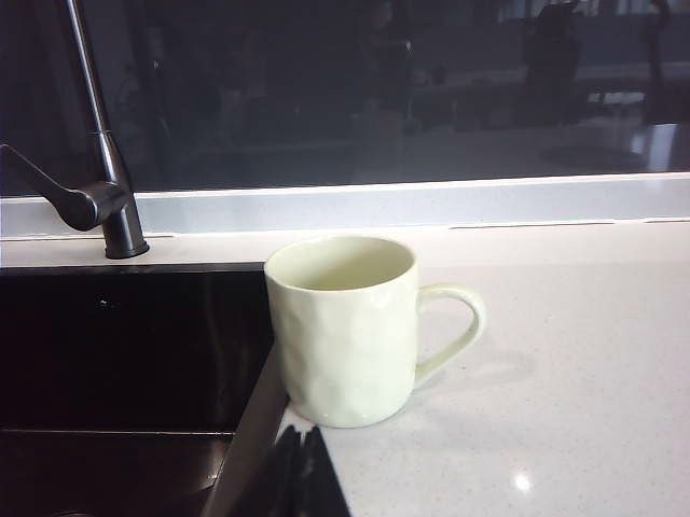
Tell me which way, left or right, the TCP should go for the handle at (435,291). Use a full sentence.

The side of the gripper that the handle at (435,291) is on is the right.

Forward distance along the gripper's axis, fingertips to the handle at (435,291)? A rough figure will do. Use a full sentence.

In the pointing direction, the distance still to close between the jaws and the handle at (435,291) is 0.16 meters.

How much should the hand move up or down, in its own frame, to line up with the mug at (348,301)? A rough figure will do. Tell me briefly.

It's 0.06 meters down.

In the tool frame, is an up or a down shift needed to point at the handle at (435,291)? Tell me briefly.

Move the gripper down.

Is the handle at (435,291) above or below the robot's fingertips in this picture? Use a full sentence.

The handle at (435,291) appears above the robot's fingertips in the picture.

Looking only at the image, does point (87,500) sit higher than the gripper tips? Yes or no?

No.

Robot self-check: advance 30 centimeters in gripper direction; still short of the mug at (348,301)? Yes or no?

no

